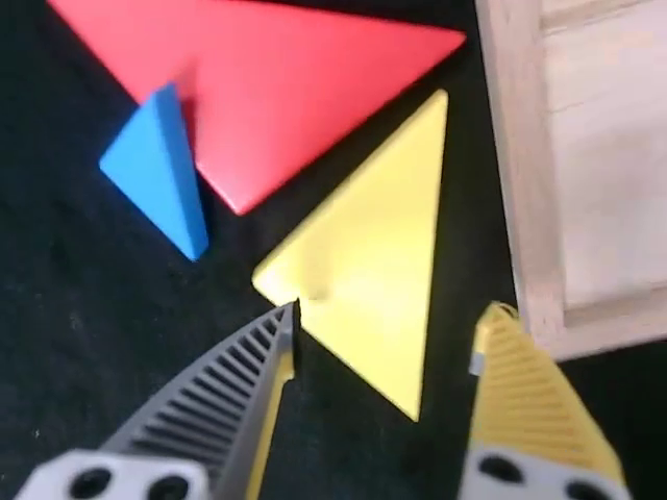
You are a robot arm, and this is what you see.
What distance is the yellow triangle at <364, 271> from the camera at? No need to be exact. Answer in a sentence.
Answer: Its depth is about 5 inches.
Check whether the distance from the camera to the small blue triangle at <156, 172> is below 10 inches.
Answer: Yep
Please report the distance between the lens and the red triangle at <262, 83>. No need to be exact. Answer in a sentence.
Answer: The red triangle at <262, 83> sits about 4 inches away.
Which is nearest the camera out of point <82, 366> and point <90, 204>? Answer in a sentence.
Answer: I'd say point <90, 204>.
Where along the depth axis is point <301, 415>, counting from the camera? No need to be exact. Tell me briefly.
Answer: Roughly 6 inches from the viewpoint.
